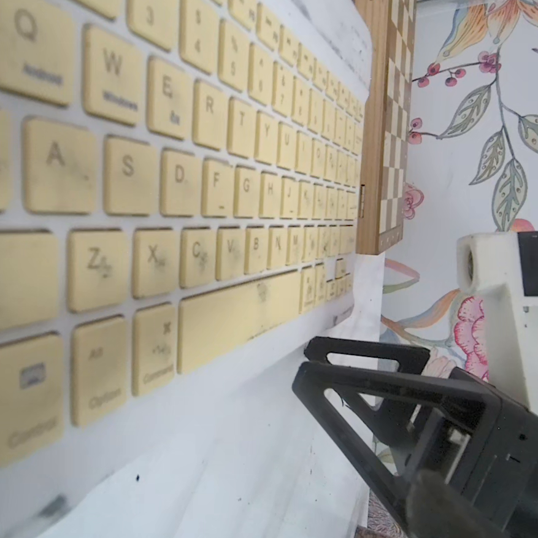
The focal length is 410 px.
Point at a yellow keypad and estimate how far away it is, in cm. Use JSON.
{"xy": [70, 173], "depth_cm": 6.8}
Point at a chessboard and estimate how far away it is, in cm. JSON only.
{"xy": [386, 96], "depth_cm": 32.3}
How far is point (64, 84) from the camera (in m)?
0.07
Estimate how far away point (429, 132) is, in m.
0.56
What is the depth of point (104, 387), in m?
0.08
